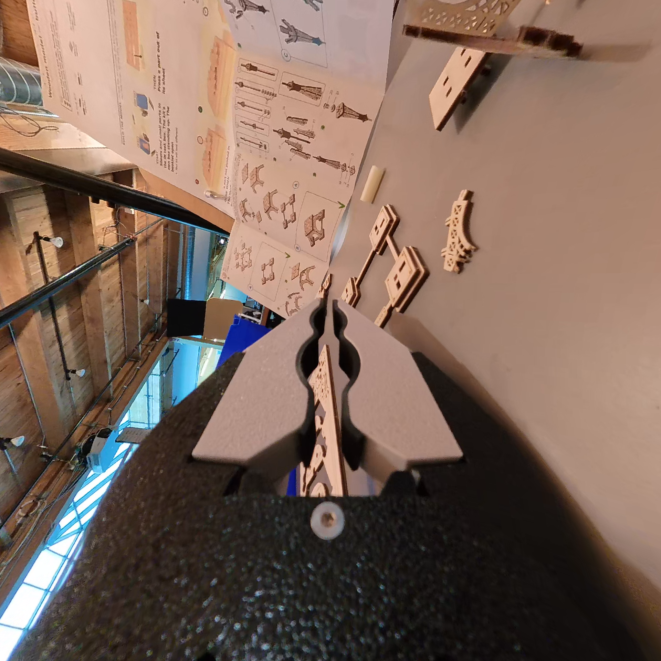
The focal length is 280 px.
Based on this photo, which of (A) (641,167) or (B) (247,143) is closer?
(A) (641,167)

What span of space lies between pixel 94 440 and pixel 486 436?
19.281 ft

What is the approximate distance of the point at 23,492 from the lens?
4.047m

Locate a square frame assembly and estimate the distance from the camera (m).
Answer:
[397, 272], 0.143 m

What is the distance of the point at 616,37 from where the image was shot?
68 mm

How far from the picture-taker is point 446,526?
0.049 meters

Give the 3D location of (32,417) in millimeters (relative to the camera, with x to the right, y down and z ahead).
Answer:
(-4197, 1229, 3906)

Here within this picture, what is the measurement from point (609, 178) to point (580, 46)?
0.143 ft

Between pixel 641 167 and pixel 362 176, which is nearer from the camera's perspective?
pixel 641 167

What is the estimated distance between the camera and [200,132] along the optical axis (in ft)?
1.187

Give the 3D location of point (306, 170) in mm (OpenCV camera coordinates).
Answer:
(-26, -176, 306)

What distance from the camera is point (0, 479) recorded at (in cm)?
356.4

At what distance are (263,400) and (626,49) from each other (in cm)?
12.4

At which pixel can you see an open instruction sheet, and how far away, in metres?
[250, 107], 0.300 metres

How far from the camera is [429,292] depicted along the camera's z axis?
0.399 ft

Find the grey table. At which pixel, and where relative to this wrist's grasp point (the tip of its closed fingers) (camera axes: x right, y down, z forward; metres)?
[554,322], offset (0.055, 0.012, -0.085)

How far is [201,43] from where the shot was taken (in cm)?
31.2

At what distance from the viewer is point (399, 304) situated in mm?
138

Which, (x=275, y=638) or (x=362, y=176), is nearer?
(x=275, y=638)

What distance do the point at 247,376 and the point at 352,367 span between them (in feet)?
0.121
